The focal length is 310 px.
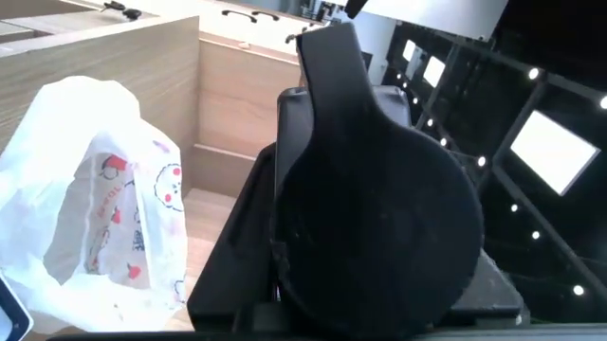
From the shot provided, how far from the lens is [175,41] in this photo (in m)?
0.581

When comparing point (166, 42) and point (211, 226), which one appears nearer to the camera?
point (166, 42)

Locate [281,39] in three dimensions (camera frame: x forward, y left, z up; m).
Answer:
(0.812, 0.054, 0.343)

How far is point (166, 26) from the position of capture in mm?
532

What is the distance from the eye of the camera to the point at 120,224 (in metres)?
0.479

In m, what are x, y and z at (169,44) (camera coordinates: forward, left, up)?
(0.559, 0.240, 0.228)

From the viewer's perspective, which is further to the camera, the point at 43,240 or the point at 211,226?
the point at 211,226

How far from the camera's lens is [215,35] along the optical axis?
726 millimetres

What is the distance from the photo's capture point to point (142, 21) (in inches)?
19.20

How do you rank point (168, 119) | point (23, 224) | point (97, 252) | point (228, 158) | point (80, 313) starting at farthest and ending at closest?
point (228, 158)
point (168, 119)
point (97, 252)
point (80, 313)
point (23, 224)

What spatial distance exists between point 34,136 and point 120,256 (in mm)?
248

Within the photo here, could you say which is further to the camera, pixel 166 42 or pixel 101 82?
pixel 166 42

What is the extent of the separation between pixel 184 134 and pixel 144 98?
225 mm

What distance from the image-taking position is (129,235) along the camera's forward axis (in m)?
0.477

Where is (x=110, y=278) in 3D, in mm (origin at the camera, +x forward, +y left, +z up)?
(462, 288, -164)

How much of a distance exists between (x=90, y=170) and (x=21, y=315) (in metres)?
0.205

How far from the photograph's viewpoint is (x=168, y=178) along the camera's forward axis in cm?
44.7

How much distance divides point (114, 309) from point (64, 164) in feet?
0.721

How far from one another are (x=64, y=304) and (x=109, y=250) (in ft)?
0.456

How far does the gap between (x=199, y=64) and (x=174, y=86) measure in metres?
0.148

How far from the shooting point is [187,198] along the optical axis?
0.844 meters

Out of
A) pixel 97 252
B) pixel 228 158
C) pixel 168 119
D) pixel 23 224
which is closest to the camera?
pixel 23 224

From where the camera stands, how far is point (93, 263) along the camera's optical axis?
0.464m
